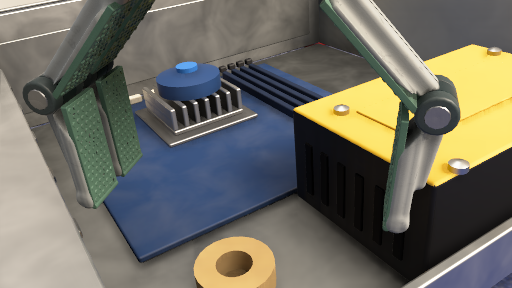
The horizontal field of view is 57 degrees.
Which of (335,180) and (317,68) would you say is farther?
(317,68)

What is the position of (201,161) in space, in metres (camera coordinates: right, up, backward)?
(-0.054, -0.017, -0.467)

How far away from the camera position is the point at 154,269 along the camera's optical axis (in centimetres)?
35.3

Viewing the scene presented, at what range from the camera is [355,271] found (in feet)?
1.094

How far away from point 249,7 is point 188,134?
26.8cm

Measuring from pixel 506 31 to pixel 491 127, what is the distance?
0.780ft

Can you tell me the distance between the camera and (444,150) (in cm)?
30.1

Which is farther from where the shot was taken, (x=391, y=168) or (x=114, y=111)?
(x=114, y=111)

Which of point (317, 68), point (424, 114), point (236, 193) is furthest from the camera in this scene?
point (317, 68)

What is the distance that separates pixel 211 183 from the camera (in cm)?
43.1

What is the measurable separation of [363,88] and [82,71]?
0.234m

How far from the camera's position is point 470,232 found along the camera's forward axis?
1.030ft

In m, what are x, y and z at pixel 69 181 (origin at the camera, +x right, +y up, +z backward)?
(-0.186, -0.037, -0.473)

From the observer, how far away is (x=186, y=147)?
0.494 meters

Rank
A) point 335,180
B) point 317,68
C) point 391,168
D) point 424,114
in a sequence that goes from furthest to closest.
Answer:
point 317,68, point 335,180, point 391,168, point 424,114

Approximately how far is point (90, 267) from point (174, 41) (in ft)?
1.504

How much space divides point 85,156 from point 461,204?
0.227 m

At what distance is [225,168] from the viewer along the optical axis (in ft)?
1.481

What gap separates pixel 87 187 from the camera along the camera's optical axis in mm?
275

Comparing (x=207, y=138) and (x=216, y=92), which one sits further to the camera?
(x=216, y=92)

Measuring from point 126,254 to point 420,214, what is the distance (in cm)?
22.2

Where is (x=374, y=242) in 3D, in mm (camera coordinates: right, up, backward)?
(85, -70, -338)

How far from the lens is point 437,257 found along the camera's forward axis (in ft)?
0.993
